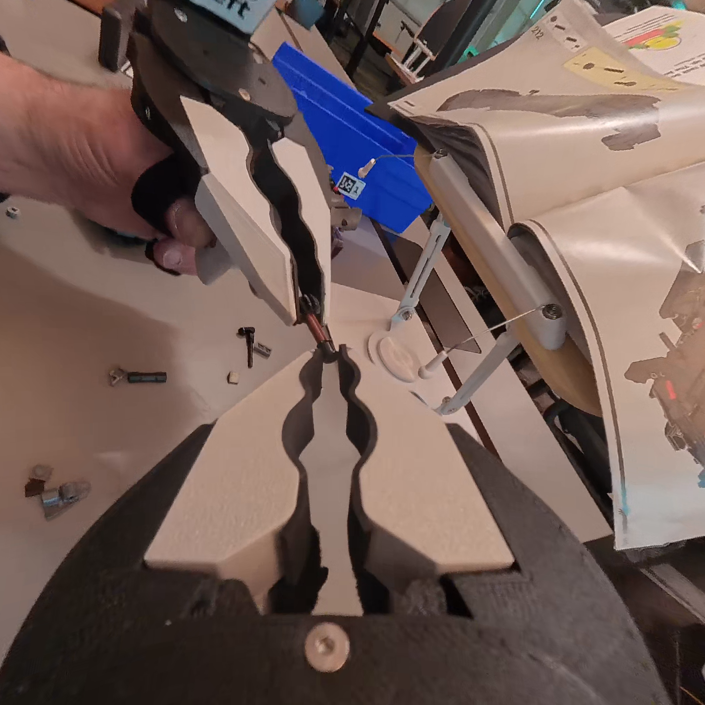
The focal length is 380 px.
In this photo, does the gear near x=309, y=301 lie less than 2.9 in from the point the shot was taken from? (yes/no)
no
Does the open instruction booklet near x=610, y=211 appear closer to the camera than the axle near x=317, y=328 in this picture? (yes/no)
no
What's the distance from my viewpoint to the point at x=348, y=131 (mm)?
554 mm
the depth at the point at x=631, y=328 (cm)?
22.4 cm
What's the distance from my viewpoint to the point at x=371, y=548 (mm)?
69 mm
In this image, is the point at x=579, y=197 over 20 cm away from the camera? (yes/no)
yes
